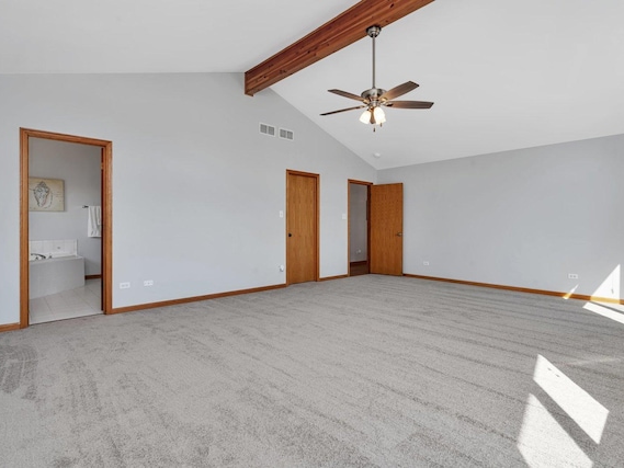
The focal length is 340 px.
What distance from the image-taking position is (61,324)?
391 cm

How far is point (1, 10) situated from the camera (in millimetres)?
2572

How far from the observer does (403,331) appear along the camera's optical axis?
3.63m

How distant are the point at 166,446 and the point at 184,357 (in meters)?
1.22

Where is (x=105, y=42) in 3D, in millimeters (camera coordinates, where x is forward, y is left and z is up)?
(3435, 2075, 1936)

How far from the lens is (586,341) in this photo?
10.8 feet

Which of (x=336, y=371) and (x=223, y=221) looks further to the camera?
(x=223, y=221)

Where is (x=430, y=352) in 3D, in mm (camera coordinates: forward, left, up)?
(3026, -1077, -1074)

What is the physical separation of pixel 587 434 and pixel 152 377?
9.23 feet

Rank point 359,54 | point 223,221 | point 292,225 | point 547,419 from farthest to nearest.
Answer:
point 292,225
point 223,221
point 359,54
point 547,419

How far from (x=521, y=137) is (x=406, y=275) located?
11.7ft

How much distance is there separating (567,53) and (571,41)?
0.18 m

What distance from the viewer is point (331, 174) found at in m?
7.11

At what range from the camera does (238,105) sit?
5575 mm

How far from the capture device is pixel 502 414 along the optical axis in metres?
2.02

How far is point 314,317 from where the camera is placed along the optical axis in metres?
4.21

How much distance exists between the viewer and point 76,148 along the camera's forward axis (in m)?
7.17

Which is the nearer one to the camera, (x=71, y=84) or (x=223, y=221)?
(x=71, y=84)

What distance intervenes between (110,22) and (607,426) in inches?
189

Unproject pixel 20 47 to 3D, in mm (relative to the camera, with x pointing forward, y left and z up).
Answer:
(3176, 2701, 1729)

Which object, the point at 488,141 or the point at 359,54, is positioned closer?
the point at 359,54

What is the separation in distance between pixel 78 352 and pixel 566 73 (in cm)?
607

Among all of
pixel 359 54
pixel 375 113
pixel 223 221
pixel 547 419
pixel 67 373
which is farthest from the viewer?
pixel 223 221
